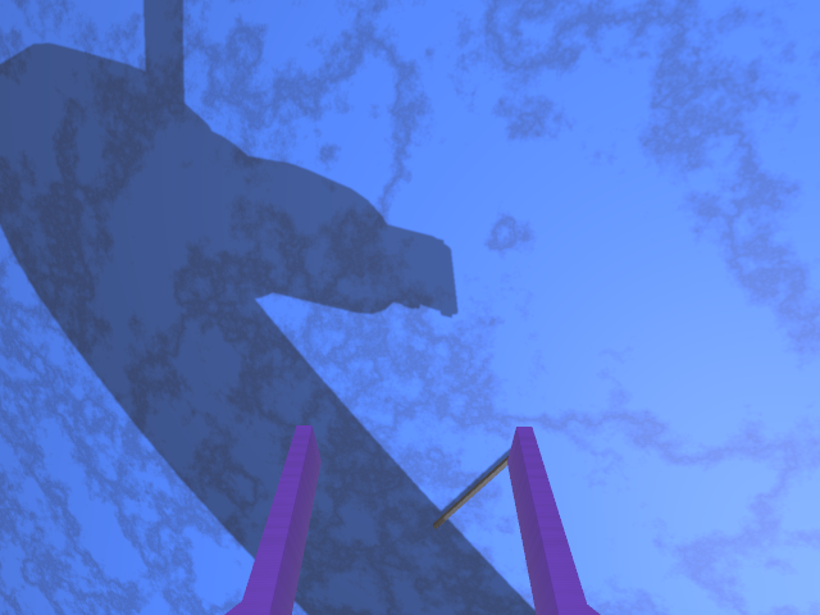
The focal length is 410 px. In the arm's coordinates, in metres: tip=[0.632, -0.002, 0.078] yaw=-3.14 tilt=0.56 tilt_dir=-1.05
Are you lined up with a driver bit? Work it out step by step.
Driver bit: pixel (470, 493)
Spot straight below the gripper: (458, 370)
Error right in the picture ≈ 0.009 m
Error up in the picture ≈ -0.066 m
Picture right, in the arm's axes = (cos(yaw), sin(yaw)) = (cos(-3.14), sin(-3.14)) = (-1.000, -0.002)
Picture up, in the arm's axes = (-sin(yaw), cos(yaw)) = (0.002, -1.000)
Move = error right × picture right + error up × picture up = 0.009 × (-1.000, -0.002) + (-0.066) × (0.002, -1.000) = (-0.009, 0.066) m
Target = tip + move = (0.632, -0.002) + (-0.009, 0.066) = (0.623, 0.064) m
Length of the move = √((-0.009)² + 0.066²) = 0.067 m
Lined up (within 0.02 m)? 0.067 ≥ 0.02, so no
